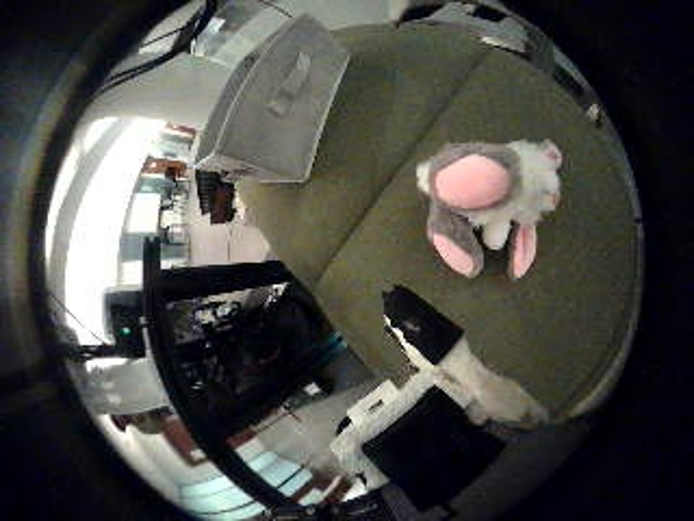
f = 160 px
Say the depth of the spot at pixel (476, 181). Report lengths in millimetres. 73 mm
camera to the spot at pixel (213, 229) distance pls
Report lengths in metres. 1.893 m
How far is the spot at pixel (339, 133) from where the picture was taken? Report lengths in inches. 9.8 in
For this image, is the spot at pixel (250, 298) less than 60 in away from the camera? Yes
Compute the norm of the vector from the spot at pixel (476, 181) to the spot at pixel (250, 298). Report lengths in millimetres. 792 mm
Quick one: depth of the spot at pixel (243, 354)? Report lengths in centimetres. 48.8 cm
